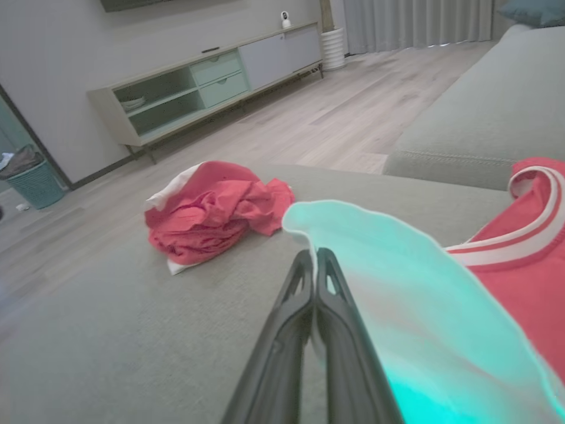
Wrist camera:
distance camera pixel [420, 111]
Approximately 63.0 in.
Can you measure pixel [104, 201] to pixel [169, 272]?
Approximately 63.6 in.
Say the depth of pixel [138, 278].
Approximately 14.2 in.
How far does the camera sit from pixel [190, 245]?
Approximately 12.9 in.
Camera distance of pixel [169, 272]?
Approximately 13.6 in.
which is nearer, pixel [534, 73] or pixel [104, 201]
Pixel [534, 73].
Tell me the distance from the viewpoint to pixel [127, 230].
Approximately 53.0 in.
